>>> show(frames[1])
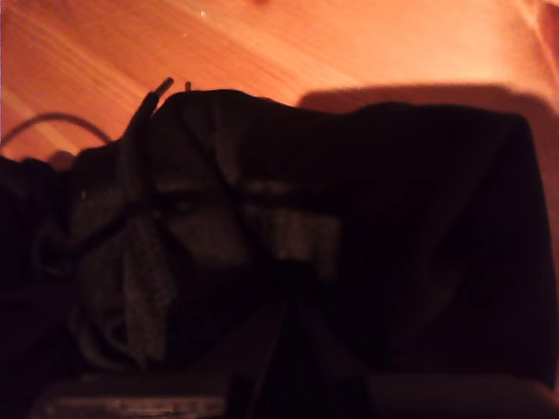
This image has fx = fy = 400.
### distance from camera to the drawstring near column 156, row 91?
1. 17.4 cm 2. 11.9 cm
1. 17.4 cm

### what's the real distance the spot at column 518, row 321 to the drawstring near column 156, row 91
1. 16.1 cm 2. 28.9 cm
1. 16.1 cm

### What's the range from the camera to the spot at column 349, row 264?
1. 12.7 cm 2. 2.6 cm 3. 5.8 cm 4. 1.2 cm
1. 12.7 cm

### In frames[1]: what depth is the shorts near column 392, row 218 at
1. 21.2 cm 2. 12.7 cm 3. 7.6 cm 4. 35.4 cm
2. 12.7 cm

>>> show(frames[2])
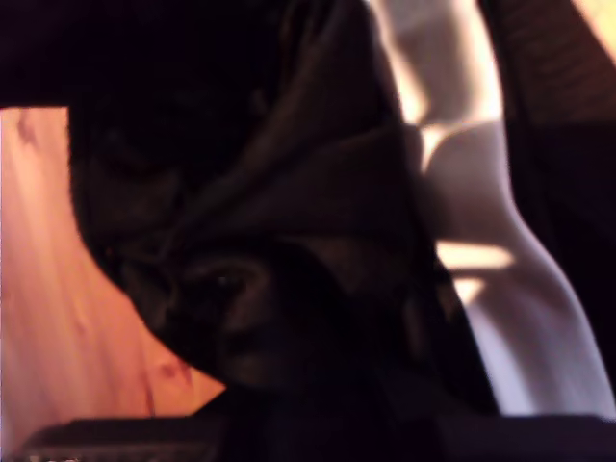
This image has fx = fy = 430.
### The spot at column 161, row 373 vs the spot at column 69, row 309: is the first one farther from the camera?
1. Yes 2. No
2. No

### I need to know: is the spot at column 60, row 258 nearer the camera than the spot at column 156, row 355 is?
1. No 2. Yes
1. No

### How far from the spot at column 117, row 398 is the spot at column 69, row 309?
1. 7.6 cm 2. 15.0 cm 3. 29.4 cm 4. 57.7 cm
1. 7.6 cm

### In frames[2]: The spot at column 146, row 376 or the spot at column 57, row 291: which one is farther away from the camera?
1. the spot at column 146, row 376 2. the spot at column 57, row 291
2. the spot at column 57, row 291

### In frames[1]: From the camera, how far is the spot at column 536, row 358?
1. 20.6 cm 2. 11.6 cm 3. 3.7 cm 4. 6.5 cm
2. 11.6 cm

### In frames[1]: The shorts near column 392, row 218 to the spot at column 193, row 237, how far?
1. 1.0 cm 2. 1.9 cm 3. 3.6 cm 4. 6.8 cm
4. 6.8 cm

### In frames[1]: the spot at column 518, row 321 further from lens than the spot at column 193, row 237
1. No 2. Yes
1. No

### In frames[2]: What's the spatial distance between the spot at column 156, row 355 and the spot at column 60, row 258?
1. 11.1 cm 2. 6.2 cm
1. 11.1 cm

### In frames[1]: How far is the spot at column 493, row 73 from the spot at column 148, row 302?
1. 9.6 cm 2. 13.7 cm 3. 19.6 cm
2. 13.7 cm

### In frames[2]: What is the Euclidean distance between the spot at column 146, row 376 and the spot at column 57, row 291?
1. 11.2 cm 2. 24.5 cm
1. 11.2 cm

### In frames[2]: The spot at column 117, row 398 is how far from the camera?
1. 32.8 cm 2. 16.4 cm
1. 32.8 cm

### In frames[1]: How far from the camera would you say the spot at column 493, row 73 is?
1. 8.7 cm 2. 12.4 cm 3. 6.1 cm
2. 12.4 cm

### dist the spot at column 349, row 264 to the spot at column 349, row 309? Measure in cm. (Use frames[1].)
1.4 cm

